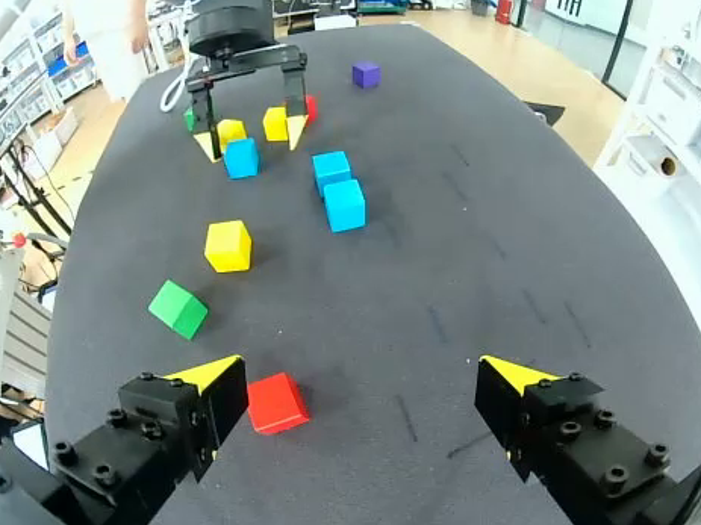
Q1. Which of the yellow cube at (227, 244) or the purple cube at (365, 71) could the wrist camera touch with a longer straight move?
A1. the purple cube

Q2. Is it correct to say that the red cube at (277, 410) sits farther from the camera than the purple cube at (365, 71)?
A2. no

Q3. Cutting away the image from the bottom up, is the red cube at (277, 410) gone before the yellow cube at (227, 244)?
A3. yes

